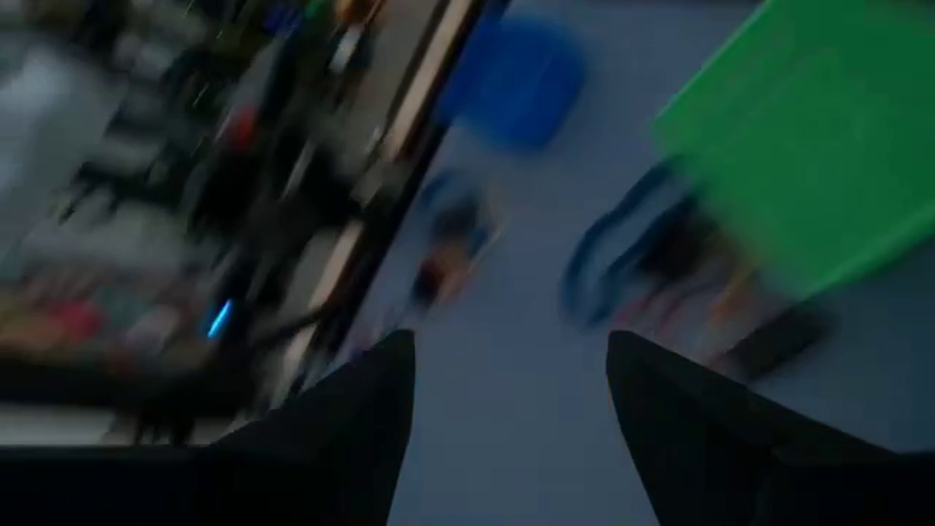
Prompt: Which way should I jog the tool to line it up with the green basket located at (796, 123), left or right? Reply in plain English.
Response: Right for the green basket.

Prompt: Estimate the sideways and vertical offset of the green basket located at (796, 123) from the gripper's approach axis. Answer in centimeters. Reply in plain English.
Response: The gripper should go 19.1 cm to the right and 3.6 cm up.

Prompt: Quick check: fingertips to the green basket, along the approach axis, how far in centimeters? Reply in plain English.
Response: Close to 20.8 cm.

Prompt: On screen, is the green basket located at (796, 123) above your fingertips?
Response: Yes.

